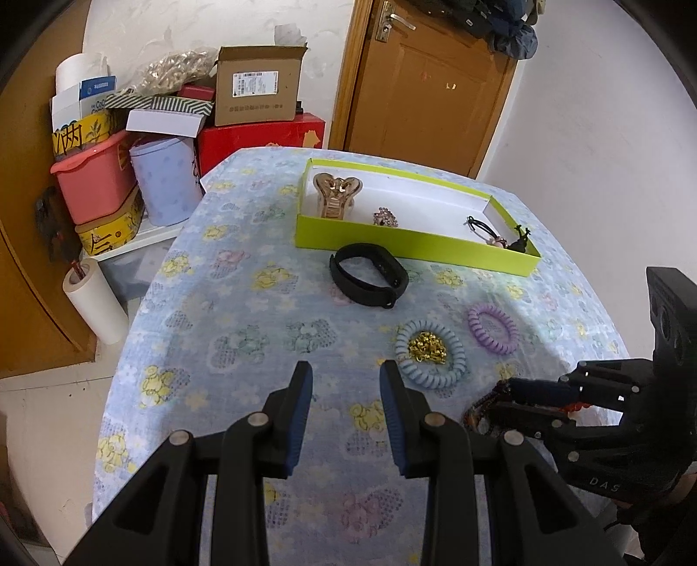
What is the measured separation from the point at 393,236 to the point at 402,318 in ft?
0.249

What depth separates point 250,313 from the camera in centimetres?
18.0

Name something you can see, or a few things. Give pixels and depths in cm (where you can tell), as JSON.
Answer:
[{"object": "lilac tin", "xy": [164, 179], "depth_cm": 53.8}, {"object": "black wristband", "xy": [370, 281]}, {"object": "wooden door", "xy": [431, 83], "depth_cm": 79.8}, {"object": "purple coil hair tie", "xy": [492, 328]}, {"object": "light-blue coil hair tie", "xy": [457, 356]}, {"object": "paper roll", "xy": [96, 301]}]

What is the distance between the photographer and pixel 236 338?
0.165 m

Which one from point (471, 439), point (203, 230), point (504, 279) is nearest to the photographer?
point (471, 439)

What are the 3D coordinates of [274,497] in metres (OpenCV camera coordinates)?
(-0.036, 0.101, 0.106)

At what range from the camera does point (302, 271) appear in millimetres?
216

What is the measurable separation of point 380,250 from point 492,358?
0.131 meters

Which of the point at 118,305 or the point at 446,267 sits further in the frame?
the point at 118,305

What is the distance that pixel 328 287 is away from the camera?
209 millimetres

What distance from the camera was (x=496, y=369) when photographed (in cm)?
18.0

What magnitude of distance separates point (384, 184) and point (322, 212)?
15.7cm

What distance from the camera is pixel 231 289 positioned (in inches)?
7.51

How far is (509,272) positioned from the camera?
0.268 metres

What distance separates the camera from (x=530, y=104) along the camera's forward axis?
2.845ft

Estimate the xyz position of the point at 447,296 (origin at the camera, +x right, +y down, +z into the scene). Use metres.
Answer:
(0.090, -0.003, 0.224)

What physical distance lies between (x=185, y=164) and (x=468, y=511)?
31.64 inches

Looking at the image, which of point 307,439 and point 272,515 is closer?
point 272,515
